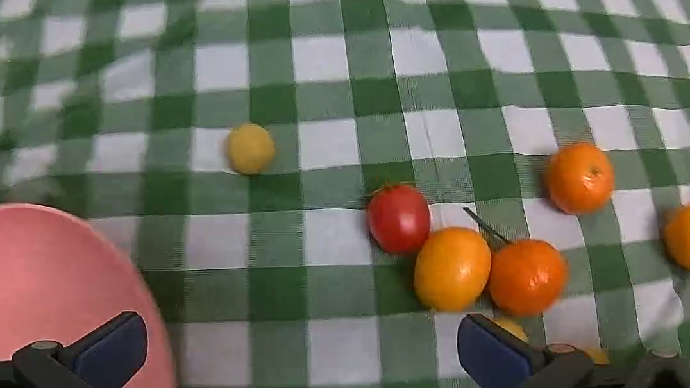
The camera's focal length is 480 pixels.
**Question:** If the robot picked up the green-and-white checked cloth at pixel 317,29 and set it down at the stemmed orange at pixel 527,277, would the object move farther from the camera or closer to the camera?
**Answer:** Closer

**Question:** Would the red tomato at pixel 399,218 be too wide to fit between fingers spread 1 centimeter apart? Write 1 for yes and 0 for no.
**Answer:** 1

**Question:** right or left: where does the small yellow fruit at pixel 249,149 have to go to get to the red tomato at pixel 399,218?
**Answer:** Right

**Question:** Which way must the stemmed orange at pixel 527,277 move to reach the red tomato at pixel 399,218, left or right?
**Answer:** Left

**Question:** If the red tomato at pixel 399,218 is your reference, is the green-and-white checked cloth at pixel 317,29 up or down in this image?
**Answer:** Up

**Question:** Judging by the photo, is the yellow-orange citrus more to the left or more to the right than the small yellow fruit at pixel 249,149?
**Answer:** Right

